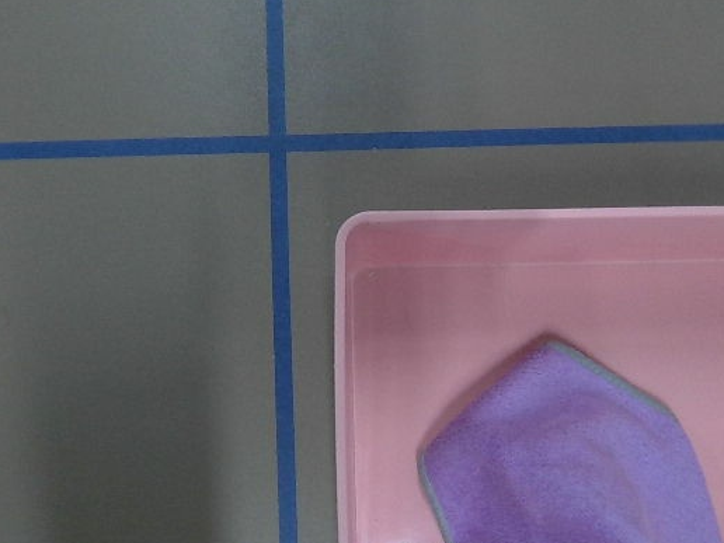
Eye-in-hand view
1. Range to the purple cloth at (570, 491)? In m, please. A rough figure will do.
Approximately 0.34 meters.
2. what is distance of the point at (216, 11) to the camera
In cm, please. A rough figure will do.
Maybe 39 centimeters.
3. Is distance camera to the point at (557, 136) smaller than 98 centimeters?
yes
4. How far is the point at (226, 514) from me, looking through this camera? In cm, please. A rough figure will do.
I'd say 36 centimeters.
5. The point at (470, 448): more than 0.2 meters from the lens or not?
yes
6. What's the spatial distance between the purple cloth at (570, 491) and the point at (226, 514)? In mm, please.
Roughly 187 millimeters in a straight line.
